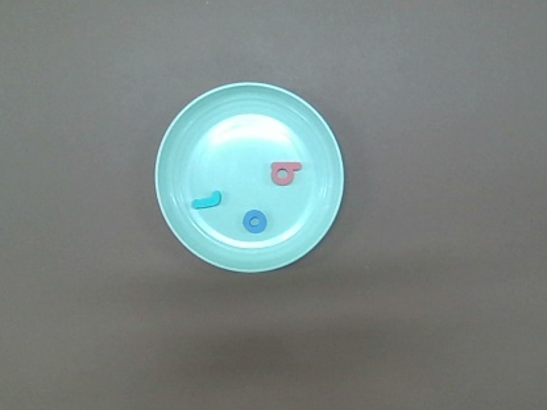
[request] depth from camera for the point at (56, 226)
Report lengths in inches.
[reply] 22.4 in.
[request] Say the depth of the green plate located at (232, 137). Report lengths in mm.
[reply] 555 mm.
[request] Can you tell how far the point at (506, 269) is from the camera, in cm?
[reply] 56.9 cm.
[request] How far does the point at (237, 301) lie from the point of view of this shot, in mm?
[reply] 575 mm.
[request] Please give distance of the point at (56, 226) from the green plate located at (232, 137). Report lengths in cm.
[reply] 22.1 cm.
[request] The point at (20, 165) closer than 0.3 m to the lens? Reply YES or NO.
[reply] NO.
